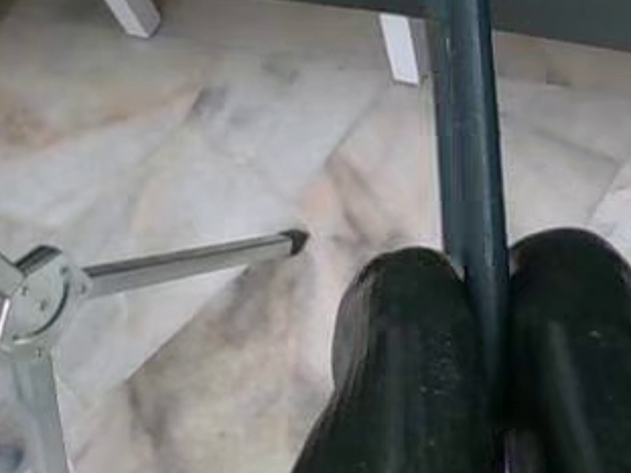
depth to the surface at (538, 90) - 96.4 centimetres
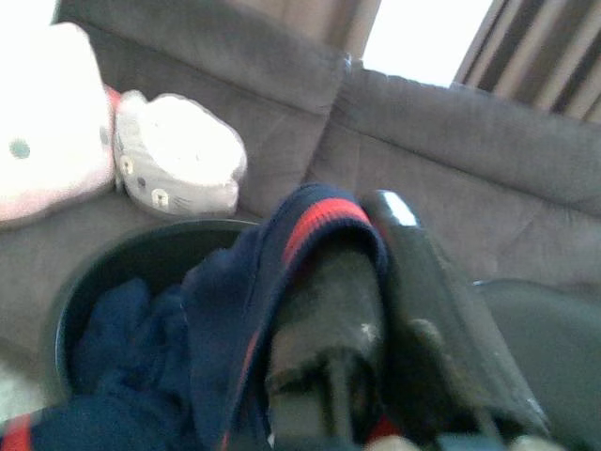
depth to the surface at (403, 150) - 102.5 centimetres
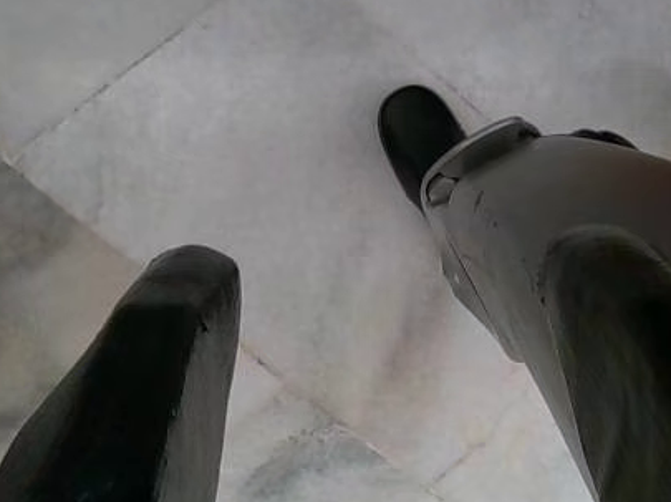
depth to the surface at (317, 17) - 60.2 centimetres
